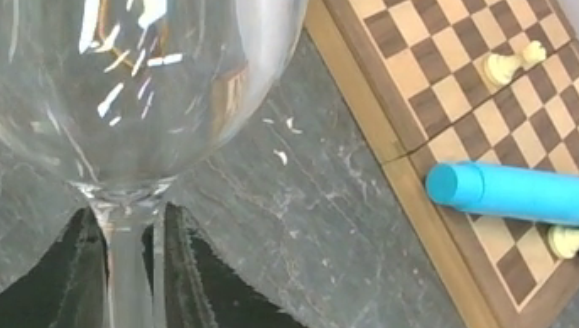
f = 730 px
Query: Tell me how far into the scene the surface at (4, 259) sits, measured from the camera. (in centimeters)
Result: 30.3 cm.
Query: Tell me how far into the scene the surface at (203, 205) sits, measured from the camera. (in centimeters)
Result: 38.6 cm.
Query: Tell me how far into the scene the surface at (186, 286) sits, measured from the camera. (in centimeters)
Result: 9.9 cm.
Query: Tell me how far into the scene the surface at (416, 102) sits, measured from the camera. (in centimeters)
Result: 49.8 cm.
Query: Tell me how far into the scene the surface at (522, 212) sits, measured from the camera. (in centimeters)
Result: 49.6 cm.
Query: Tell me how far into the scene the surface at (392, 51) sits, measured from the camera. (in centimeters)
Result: 49.9 cm.
